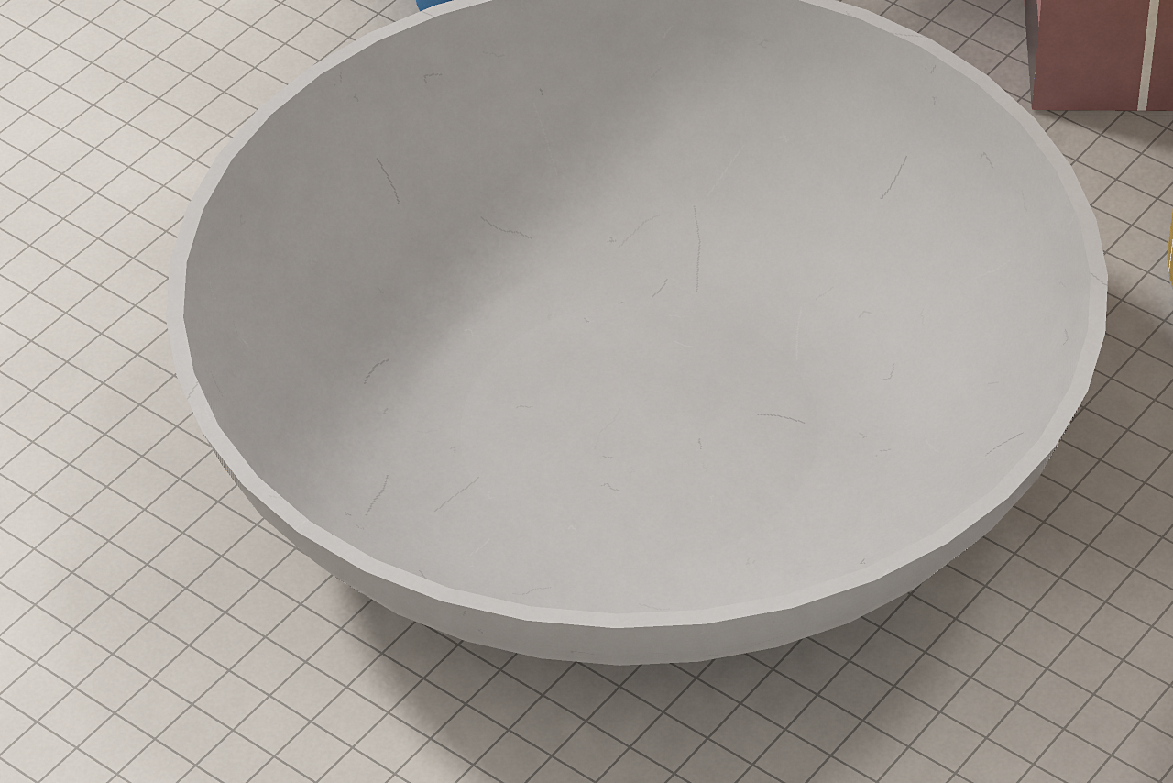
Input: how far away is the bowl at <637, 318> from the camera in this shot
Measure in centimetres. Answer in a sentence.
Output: I'd say 65.3 cm.
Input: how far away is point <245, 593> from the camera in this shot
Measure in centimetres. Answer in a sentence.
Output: I'd say 61.3 cm.
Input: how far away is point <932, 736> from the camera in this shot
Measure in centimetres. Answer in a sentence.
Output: I'd say 58.6 cm.
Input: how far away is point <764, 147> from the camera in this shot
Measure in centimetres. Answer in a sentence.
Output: I'd say 66.4 cm.
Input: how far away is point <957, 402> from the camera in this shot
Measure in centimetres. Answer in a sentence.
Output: I'd say 62.4 cm.
